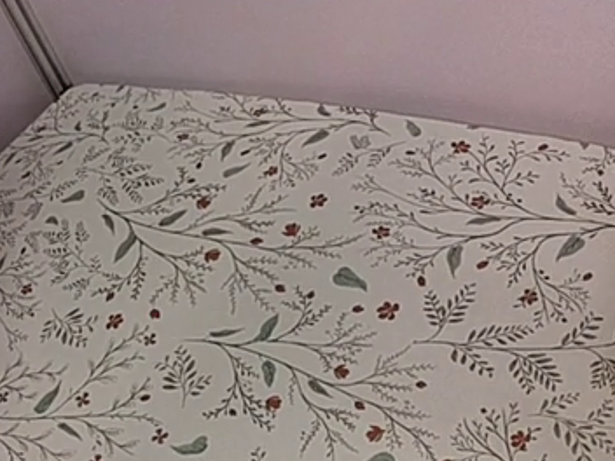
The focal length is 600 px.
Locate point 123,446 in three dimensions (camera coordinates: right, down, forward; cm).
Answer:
(-13.5, 16.2, 41.0)

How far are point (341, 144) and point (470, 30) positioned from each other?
0.563 ft

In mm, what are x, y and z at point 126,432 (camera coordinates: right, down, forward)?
(-134, 154, 419)

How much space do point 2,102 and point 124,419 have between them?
2.007 feet

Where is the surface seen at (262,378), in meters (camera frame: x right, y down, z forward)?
(-0.032, 0.109, 0.429)

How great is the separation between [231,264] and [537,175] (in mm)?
283

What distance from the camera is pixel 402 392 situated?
39.7 centimetres

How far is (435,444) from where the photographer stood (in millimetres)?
366

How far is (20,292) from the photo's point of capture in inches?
21.80

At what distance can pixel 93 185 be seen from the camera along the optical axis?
25.63 inches

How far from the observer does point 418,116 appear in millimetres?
618

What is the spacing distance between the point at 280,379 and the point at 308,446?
0.059 meters

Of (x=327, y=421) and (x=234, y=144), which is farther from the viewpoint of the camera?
(x=234, y=144)

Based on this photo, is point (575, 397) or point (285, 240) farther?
point (285, 240)

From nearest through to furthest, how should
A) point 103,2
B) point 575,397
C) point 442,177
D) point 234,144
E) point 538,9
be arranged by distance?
point 575,397
point 538,9
point 442,177
point 234,144
point 103,2

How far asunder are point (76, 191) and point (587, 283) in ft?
1.776

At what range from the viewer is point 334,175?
566mm

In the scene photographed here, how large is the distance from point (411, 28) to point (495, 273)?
0.246 m

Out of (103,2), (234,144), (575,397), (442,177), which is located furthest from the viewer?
(103,2)

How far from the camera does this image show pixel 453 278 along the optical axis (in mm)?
453

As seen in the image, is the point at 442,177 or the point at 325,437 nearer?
the point at 325,437

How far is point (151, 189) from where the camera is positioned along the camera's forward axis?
24.32 inches

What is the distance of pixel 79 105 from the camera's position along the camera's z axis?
79.9 cm
